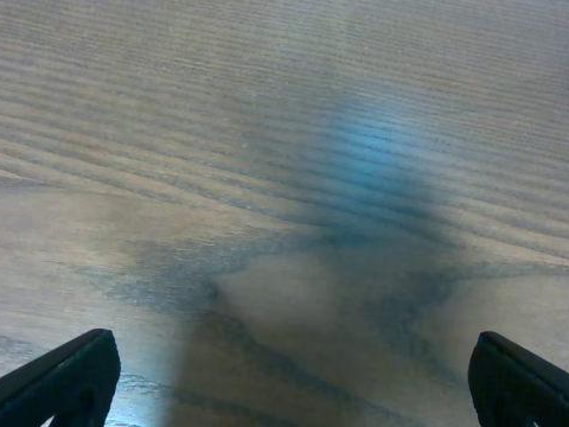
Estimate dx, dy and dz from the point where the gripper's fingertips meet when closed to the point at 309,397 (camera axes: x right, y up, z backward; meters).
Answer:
(0.009, -0.037, -0.053)

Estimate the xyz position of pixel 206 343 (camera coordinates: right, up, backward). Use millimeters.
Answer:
(-31, -51, -153)

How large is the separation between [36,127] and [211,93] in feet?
0.275

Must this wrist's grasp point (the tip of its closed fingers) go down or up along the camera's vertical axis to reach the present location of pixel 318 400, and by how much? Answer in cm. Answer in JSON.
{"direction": "down", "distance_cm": 3.8}

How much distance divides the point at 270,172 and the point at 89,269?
0.088 meters

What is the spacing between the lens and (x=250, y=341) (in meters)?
0.154

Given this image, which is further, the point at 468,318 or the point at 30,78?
the point at 30,78

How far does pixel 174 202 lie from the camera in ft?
0.567

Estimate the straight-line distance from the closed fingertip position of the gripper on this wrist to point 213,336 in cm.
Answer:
6.7

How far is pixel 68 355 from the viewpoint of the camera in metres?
0.077

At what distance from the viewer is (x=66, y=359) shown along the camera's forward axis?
0.249ft

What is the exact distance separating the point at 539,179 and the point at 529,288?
58 millimetres

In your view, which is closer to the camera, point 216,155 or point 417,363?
point 417,363

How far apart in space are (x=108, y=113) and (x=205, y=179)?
0.196 ft

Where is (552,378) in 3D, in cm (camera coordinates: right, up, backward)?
(4.8, -3.0, -6.8)

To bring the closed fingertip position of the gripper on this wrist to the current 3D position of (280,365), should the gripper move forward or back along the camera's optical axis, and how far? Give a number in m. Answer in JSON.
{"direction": "forward", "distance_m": 0.056}

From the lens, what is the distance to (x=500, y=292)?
168 millimetres

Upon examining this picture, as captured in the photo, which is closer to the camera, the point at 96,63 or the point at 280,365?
the point at 280,365

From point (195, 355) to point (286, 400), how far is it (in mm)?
39

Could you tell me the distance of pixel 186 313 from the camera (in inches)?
6.15

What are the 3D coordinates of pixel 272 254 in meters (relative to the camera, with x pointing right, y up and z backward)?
(-0.005, -0.018, -0.167)

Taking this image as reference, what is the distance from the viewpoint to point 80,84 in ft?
0.629

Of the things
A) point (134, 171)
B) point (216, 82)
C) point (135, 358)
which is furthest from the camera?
point (216, 82)

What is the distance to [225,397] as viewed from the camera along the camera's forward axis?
146mm

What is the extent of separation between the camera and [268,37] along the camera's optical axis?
211 millimetres

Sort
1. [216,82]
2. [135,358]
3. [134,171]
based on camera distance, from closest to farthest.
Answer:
[135,358], [134,171], [216,82]
